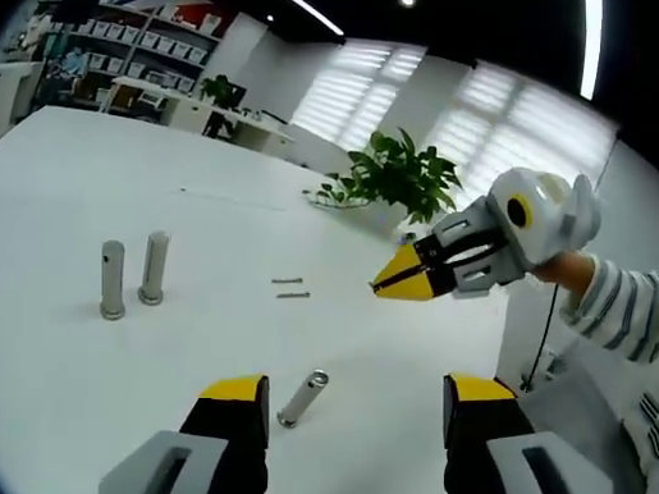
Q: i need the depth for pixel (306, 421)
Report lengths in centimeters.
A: It's roughly 18.8cm from the lens.
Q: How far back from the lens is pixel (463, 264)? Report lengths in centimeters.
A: Maybe 20.3cm.
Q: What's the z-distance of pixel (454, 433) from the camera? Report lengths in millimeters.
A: Somewhere near 65mm.
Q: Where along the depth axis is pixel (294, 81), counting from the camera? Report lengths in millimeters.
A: Somewhere near 4220mm.
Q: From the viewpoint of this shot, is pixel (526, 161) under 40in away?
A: no
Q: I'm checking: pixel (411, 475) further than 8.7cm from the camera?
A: yes
